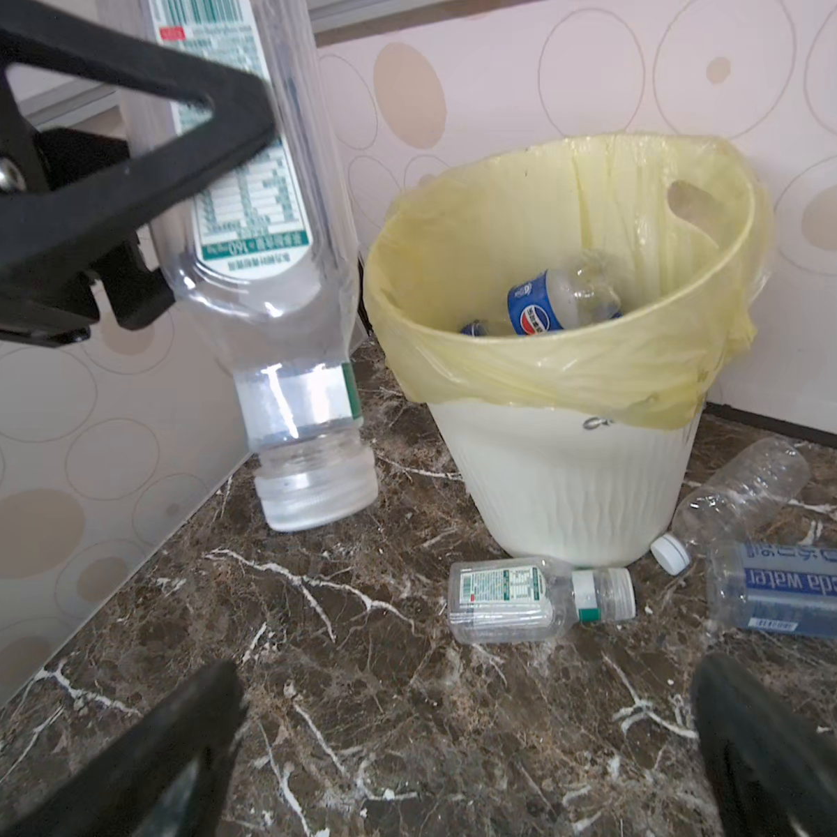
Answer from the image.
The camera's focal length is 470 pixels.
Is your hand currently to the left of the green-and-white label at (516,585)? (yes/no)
Yes

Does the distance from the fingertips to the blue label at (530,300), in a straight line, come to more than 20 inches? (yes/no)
No

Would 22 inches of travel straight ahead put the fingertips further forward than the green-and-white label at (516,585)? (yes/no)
Yes

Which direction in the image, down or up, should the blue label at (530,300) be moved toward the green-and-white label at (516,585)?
down

